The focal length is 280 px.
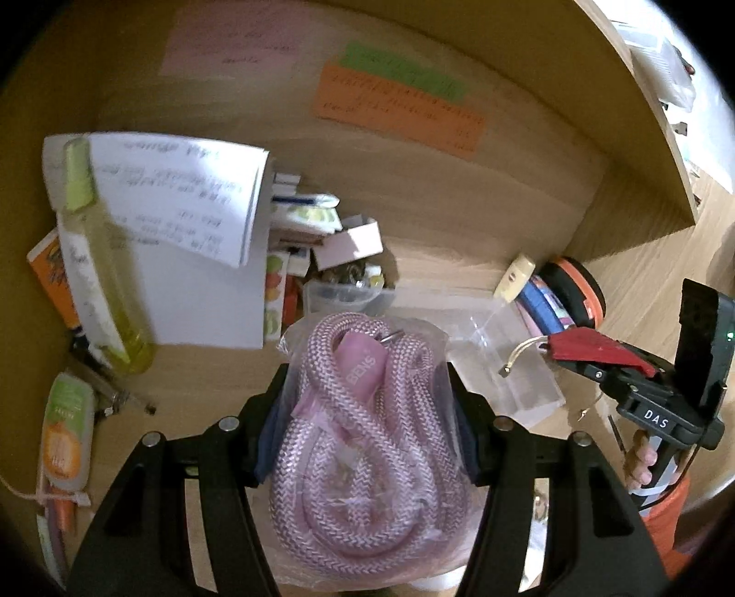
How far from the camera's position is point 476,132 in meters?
0.294

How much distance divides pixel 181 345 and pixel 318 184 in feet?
0.769

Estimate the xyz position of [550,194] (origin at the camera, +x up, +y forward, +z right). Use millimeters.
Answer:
(173, 380, 307)

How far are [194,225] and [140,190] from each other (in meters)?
0.047

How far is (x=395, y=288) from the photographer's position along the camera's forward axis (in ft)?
1.445

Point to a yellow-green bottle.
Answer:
(101,276)

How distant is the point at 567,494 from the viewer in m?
0.048

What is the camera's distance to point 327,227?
231 mm

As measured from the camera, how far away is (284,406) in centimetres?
9.1

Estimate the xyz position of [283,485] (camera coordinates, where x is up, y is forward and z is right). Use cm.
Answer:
(-5.7, 6.9, -2.5)

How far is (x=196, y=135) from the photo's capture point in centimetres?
22.2

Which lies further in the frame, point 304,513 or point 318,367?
point 318,367

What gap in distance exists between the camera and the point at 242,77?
0.644 feet

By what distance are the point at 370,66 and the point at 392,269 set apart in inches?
10.99

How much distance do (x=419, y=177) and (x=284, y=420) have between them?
321mm

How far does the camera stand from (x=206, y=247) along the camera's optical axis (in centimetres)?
14.5

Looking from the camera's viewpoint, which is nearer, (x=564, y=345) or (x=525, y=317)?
(x=564, y=345)

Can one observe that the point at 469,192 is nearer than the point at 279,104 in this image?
No
